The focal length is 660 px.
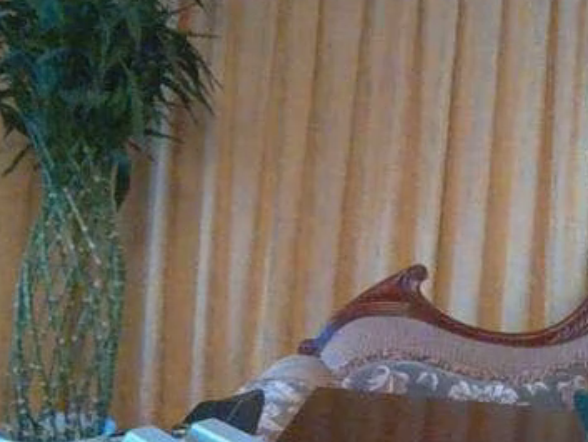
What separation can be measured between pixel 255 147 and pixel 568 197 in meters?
1.215

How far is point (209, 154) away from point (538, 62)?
1.315 m

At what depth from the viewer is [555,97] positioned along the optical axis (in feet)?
7.854

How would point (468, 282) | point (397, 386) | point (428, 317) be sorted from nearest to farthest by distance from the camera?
point (397, 386) < point (428, 317) < point (468, 282)

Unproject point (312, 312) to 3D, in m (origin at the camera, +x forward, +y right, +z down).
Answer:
(2.579, 0.077, 0.361)

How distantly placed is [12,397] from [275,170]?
3.927 ft

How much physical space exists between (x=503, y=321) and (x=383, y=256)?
525mm

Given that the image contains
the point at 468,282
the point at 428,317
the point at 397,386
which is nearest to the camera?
the point at 397,386

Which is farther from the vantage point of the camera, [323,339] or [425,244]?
[425,244]

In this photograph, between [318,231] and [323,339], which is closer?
[323,339]

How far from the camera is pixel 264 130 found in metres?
2.613

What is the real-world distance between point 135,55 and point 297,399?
1.087m

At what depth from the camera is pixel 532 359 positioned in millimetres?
1795

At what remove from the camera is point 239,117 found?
263.1cm

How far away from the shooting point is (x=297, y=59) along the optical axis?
8.483 feet

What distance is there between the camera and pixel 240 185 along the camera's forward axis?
8.636ft

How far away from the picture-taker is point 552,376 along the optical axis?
1693 millimetres

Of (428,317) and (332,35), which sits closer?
(428,317)

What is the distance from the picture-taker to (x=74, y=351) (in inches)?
85.70

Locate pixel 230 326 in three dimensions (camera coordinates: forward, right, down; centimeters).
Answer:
(264.6, -24.3, 41.8)

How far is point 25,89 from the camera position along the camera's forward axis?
1.940 meters

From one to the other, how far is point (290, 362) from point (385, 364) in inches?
12.79

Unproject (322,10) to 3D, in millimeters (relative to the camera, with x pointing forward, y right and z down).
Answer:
(2569, 116, -806)
